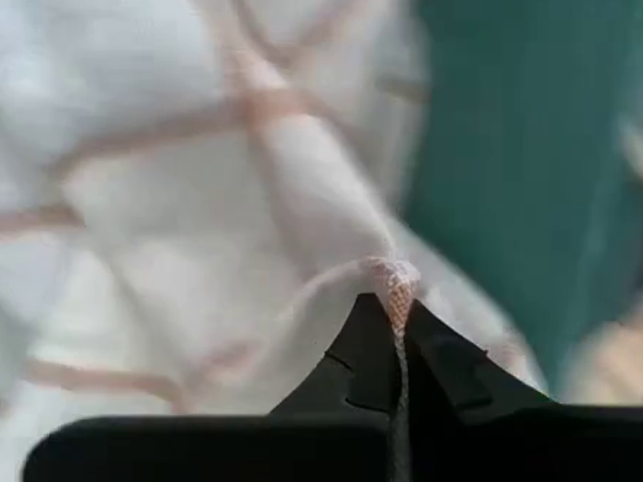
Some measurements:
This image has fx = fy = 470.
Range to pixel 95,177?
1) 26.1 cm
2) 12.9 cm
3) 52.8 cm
2
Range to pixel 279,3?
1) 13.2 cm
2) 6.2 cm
1
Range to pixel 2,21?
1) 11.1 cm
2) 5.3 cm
1
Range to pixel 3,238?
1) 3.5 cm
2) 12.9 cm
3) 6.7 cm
2
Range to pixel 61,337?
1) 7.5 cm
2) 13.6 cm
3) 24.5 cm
2
